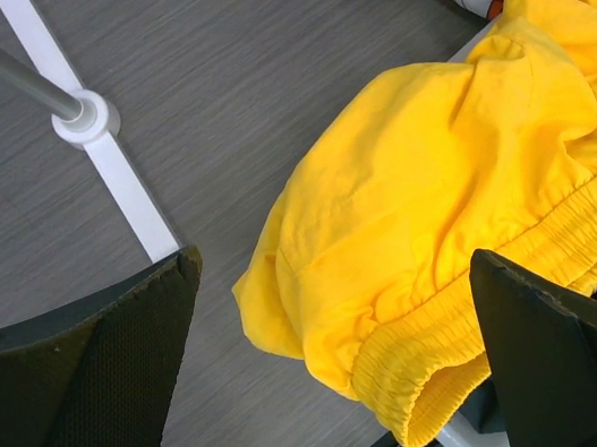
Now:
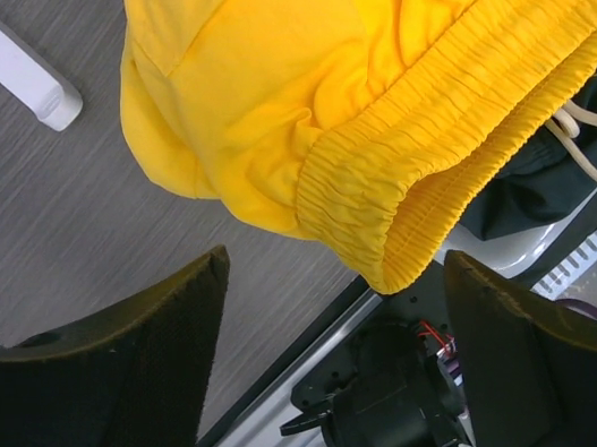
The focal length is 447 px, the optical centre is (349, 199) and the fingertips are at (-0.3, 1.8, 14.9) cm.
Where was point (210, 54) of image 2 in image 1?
[326, 268]
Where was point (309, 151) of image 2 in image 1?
[369, 336]
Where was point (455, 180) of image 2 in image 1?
[462, 374]
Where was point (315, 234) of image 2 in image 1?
[362, 395]
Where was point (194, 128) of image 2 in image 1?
[301, 308]
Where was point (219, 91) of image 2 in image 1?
[324, 289]
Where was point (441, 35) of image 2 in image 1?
[462, 273]
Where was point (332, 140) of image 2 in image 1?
[384, 332]
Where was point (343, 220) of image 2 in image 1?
[386, 387]
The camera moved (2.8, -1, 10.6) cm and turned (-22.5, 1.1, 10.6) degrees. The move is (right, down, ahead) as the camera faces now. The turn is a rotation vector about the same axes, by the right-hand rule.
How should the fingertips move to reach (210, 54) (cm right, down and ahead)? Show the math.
Match in image 1: (326, 268)
Lens distortion: small
Without the rotation = (326, 268) rotated by (22.5, -1.1, -10.6) degrees = (314, 95)
Parallax in x = 314 - 210 = 104 px
Pixels from centre = 314 - 349 = -35 px
Depth = (focal length × move right - pixels from centre × move ahead) / parallax = (447 × 2.8 - (-35) × 10.6) / 104 = (1251.6 - (-371)) / 104 = 1622.6 / 104 = 15.6 cm
Right of the camera = (x - centre x) × depth / focal length = (210 - 349) × 15.6 / 447 = -4.9 cm
Down from the camera = (y - centre y) × depth / focal length = (54 - 199) × 15.6 / 447 = -5.1 cm
Offset = (right, down, depth) - fingertips = (-4.9, -5.1, 15.6) - (-0.3, 1.8, 14.9) = (-4.6, -6.9, 0.7) cm
If I closed now, would that point be between the fingertips? no
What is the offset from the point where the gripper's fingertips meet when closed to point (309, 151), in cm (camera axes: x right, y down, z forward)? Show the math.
Match in image 1: (369, 336)
Lens distortion: small
Without the rotation = (369, 336) rotated by (22.5, -1.1, -10.6) degrees = (368, 152)
Parallax in x = 368 - 309 = 59 px
Pixels from centre = 368 - 349 = 19 px
Depth = (focal length × move right - pixels from centre × move ahead) / parallax = (447 × 2.8 - 19 × 10.6) / 59 = (1251.6 - 201.4) / 59 = 1050.2 / 59 = 17.8 cm
Right of the camera = (x - centre x) × depth / focal length = (309 - 349) × 17.8 / 447 = -1.6 cm
Down from the camera = (y - centre y) × depth / focal length = (151 - 199) × 17.8 / 447 = -1.9 cm
Offset = (right, down, depth) - fingertips = (-1.6, -1.9, 17.8) - (-0.3, 1.8, 14.9) = (-1.3, -3.7, 2.9) cm
If I closed now, would that point be between the fingertips? no
